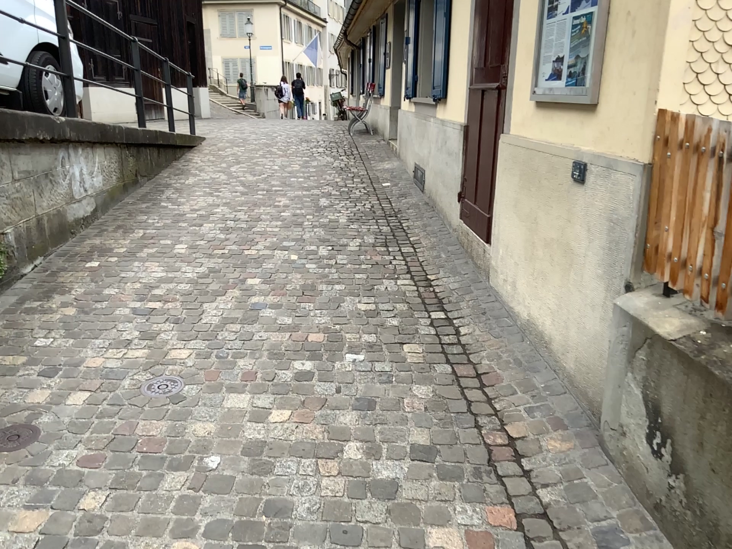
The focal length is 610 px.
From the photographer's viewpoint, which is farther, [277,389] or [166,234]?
[166,234]

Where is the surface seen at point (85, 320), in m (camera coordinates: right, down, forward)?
(-1.51, 0.25, 3.34)

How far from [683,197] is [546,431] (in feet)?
3.47

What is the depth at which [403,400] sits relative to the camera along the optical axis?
264 centimetres

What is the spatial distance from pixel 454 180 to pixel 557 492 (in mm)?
3183

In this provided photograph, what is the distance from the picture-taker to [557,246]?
9.14 feet

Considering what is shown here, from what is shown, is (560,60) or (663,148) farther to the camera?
(560,60)

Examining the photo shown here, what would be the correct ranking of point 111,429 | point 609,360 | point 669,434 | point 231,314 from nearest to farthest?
1. point 669,434
2. point 609,360
3. point 111,429
4. point 231,314

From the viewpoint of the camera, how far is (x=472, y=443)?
237 centimetres

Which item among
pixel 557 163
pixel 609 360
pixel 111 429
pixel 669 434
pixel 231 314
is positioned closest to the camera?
pixel 669 434

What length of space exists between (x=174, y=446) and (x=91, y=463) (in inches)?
11.4

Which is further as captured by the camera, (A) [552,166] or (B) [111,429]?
(A) [552,166]

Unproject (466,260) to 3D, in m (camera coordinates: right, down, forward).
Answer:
(0.76, -0.10, 4.33)

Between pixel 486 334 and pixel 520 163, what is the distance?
951 millimetres

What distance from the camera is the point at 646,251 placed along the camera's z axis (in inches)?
81.9

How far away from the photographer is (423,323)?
11.1 feet

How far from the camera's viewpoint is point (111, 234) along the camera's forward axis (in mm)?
4914

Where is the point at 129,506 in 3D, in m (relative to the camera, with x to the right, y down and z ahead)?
(-0.76, 0.76, 1.99)

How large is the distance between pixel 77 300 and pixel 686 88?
3.27 m

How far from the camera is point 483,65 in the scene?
4012 mm

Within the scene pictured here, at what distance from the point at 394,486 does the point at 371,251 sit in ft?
8.58

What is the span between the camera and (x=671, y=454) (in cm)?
183

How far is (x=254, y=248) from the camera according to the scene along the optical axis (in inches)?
182
